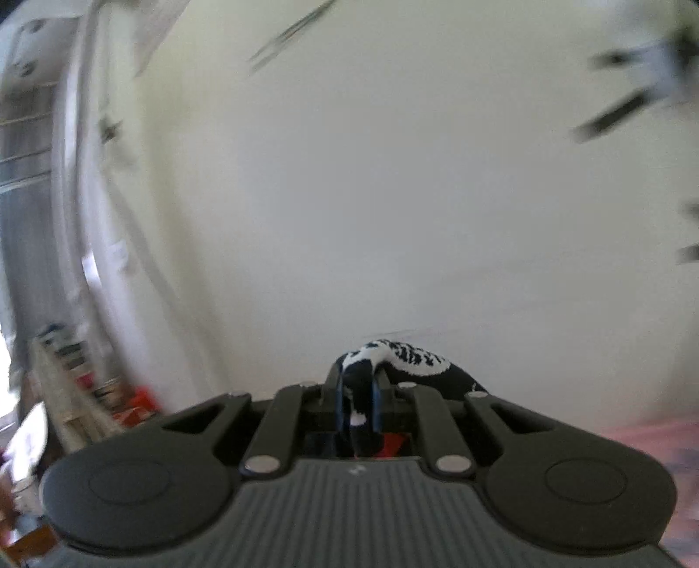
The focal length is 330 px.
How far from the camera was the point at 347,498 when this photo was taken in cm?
4.8

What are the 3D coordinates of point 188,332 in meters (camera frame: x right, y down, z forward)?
(-0.469, 0.110, 0.792)

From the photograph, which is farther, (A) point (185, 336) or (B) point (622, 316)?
(A) point (185, 336)

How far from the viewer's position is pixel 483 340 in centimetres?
35.4

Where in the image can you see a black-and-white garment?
[410, 362]

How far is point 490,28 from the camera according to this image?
0.222m

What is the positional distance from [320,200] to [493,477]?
0.403 m

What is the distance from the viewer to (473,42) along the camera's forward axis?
0.783ft

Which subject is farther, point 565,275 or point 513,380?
point 513,380

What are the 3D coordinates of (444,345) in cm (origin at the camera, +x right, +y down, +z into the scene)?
(10.4, 6.5, 38.3)

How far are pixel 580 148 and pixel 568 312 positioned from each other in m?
0.167

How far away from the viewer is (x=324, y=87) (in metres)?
0.349

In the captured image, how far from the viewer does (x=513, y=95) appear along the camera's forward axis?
243mm

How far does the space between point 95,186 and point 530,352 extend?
1.162 m

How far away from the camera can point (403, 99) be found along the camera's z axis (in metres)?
0.304

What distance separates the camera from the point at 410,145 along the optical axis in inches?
12.66

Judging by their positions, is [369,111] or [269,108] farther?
[269,108]

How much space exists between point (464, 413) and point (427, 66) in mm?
337
